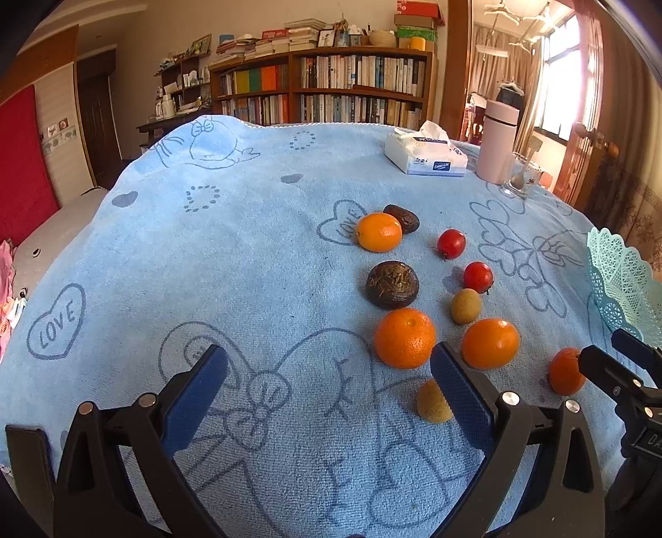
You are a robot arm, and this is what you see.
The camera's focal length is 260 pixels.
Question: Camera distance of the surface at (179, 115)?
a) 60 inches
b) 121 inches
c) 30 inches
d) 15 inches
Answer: a

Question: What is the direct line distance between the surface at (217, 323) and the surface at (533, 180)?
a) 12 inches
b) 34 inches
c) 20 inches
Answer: c

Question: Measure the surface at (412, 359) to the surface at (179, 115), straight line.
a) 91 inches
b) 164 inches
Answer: a

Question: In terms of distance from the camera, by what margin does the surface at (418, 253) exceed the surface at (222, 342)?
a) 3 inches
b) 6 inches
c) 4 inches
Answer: a

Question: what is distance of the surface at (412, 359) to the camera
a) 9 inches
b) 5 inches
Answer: b

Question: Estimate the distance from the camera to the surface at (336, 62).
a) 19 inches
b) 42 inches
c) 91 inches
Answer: b

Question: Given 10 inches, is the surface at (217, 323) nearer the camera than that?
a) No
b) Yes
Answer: b

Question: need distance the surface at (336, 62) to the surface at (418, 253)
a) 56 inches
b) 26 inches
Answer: a

